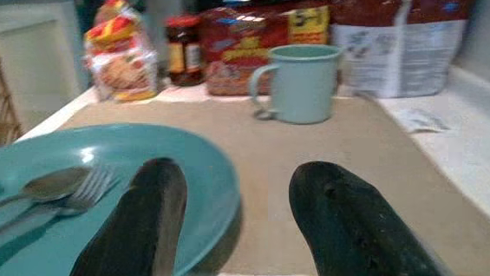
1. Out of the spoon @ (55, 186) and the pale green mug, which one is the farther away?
the pale green mug
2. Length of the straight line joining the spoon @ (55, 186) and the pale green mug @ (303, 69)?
27.0 centimeters
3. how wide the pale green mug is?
9.5 centimeters
